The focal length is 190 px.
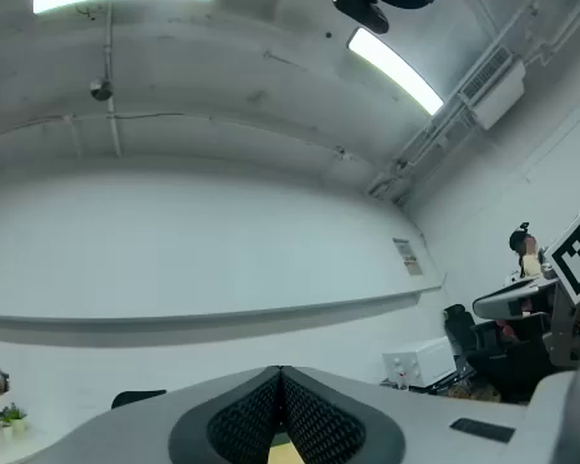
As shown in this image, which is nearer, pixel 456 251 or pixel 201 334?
pixel 201 334

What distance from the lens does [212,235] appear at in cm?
143.3

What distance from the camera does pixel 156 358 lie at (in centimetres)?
87.5

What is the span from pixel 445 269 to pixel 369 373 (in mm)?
2242

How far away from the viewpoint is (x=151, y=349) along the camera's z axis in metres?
0.90

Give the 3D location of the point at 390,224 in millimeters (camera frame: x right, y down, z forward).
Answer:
(1525, -153, 2803)

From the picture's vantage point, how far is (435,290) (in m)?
2.45

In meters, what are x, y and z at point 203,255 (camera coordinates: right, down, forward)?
(-0.616, 0.151, 1.296)

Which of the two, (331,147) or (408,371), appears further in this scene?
(331,147)

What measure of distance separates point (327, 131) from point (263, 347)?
240.6cm

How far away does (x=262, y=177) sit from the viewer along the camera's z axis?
7.117ft

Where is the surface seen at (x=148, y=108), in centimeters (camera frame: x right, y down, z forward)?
(-126.2, -120.8, 143.6)

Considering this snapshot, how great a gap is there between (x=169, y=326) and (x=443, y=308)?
341.1 cm

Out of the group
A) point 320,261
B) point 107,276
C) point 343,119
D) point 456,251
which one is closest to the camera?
point 107,276

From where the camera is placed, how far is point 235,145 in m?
1.99

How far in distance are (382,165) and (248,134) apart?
1912 millimetres

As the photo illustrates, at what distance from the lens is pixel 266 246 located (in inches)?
62.00

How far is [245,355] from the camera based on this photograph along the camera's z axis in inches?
43.83

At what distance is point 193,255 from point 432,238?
3453 millimetres

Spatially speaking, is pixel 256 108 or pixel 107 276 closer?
pixel 107 276

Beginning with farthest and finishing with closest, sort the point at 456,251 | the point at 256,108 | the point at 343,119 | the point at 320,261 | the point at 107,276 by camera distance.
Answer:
the point at 456,251, the point at 343,119, the point at 256,108, the point at 320,261, the point at 107,276

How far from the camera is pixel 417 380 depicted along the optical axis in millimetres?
885

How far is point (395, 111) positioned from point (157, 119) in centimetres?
262.8
